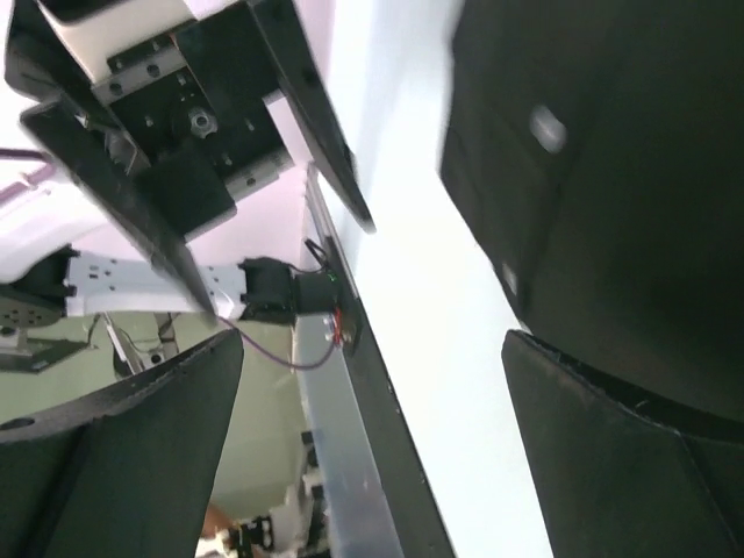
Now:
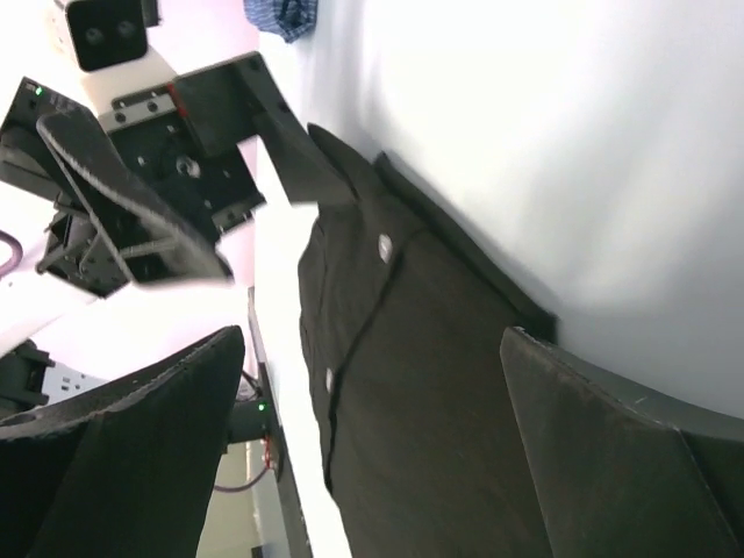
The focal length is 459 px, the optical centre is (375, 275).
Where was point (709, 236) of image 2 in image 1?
out of view
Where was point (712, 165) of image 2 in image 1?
out of view
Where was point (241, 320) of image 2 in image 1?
[295, 199]
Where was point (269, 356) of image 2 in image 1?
[338, 229]
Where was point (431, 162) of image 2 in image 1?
out of view
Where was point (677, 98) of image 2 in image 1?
out of view
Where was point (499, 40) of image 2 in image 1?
out of view
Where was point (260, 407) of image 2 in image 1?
[332, 278]
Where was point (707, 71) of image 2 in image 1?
out of view
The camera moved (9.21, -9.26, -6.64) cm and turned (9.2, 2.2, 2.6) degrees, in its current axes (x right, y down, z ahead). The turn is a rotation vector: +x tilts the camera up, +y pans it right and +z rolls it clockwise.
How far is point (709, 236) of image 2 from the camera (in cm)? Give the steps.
In image 1: out of view, so can't triangulate
Depth by eye ≈ 11.1 cm
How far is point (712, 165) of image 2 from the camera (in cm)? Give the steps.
In image 1: out of view, so can't triangulate
Depth by eye ≈ 11.0 cm
